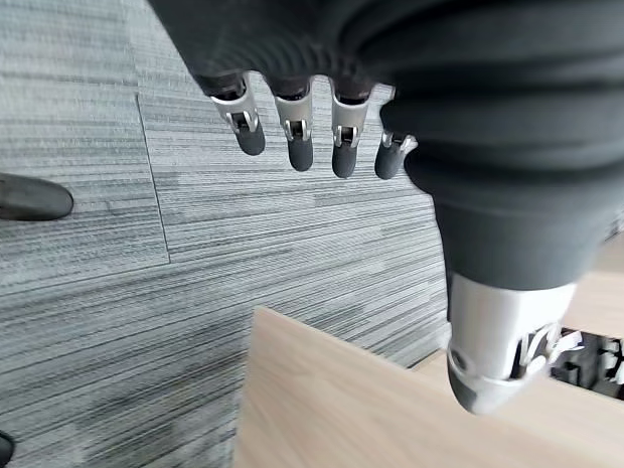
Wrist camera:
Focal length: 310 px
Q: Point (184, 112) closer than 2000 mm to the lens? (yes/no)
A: Yes
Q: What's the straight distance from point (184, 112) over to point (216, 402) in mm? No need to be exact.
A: About 602 mm
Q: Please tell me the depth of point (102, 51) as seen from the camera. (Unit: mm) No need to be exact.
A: About 577 mm
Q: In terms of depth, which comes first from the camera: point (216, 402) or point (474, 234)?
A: Point (474, 234)
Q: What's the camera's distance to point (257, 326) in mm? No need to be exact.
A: About 647 mm
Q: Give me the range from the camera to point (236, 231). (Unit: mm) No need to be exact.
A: About 706 mm
